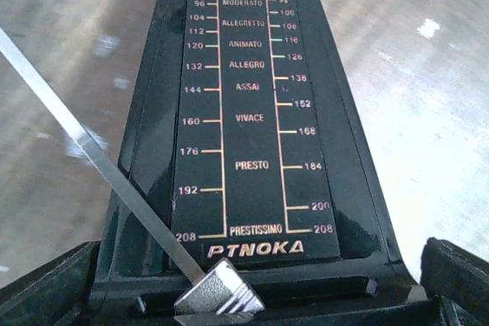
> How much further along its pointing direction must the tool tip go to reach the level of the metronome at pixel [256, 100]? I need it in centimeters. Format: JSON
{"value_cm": 3.3}
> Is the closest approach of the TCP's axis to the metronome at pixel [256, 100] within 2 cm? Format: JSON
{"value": false}
